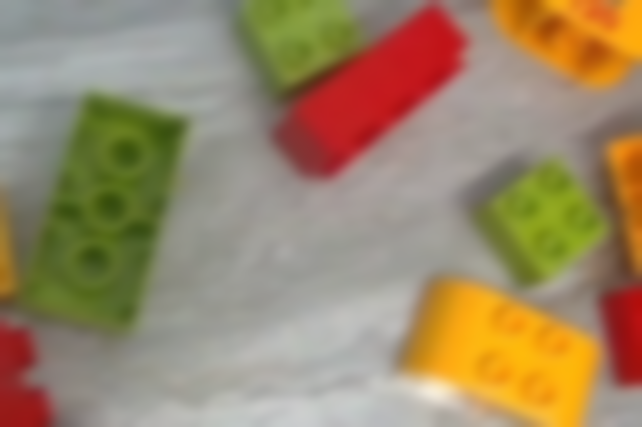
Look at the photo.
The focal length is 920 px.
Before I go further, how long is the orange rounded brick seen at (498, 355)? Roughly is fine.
61 mm.

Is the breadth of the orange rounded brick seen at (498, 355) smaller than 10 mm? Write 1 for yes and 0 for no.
0

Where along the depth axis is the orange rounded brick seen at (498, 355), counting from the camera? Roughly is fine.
280 mm.

